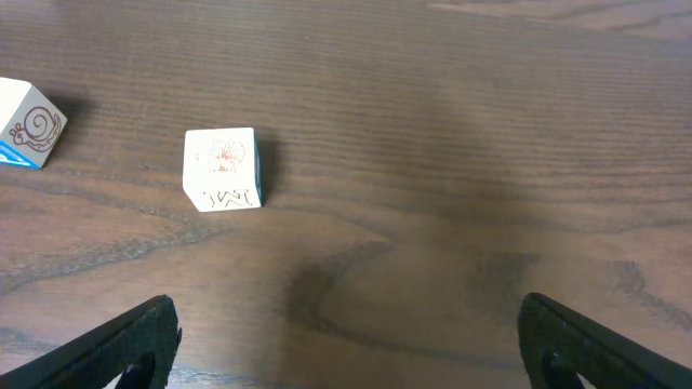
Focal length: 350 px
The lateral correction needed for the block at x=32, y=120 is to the left.
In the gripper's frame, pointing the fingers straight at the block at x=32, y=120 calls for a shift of 14.3 centimeters left and 3.5 centimeters up.
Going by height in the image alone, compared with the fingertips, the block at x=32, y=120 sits higher.
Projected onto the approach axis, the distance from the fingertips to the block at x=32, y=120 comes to 8.6 centimeters.
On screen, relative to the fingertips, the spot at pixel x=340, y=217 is higher.
